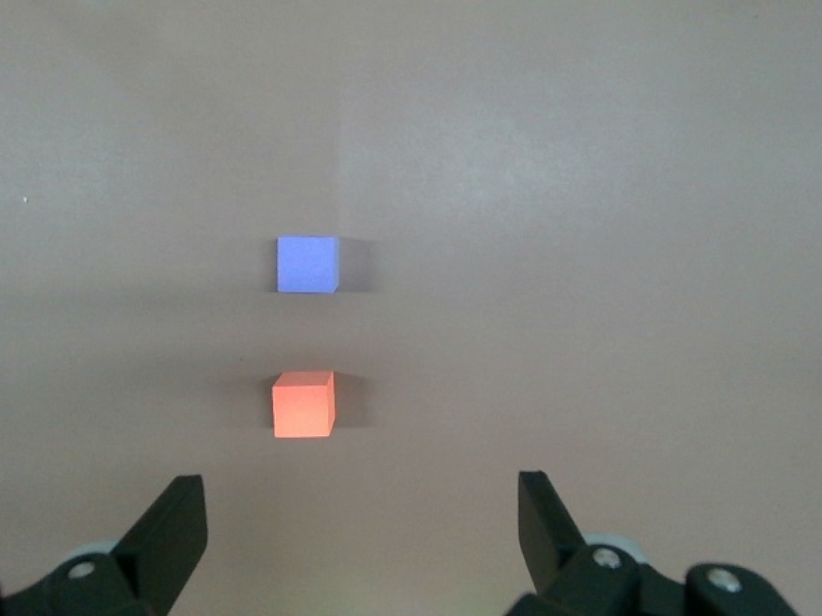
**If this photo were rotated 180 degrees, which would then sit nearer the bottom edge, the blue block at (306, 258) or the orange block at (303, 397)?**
The blue block

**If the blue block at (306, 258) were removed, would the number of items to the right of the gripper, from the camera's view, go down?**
No

